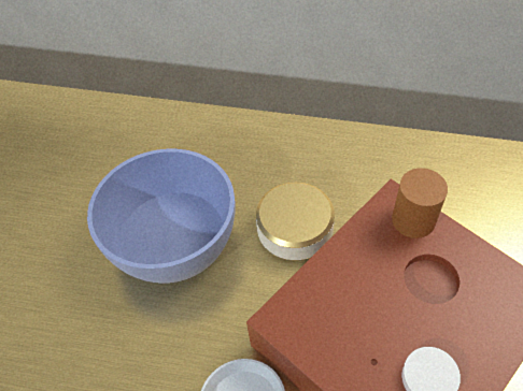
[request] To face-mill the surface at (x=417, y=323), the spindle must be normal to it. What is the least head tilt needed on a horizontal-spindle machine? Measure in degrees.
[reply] 90 deg
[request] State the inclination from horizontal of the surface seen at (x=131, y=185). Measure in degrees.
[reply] 76 deg
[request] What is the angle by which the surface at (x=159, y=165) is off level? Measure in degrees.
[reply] 81 deg
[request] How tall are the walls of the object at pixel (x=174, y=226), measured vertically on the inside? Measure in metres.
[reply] 0.06 meters
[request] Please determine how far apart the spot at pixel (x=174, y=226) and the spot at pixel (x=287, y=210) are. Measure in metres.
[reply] 0.13 meters
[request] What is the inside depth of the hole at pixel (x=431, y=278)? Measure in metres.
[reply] 0.01 meters
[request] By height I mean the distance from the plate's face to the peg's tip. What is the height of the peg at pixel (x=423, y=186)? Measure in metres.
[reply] 0.06 meters
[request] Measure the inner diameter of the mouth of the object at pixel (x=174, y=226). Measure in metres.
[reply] 0.14 meters
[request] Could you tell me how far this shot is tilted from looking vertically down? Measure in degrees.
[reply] 36 deg
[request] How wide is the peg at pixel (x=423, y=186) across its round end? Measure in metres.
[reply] 0.04 meters
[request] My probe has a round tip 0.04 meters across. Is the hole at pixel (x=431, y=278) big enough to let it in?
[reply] yes
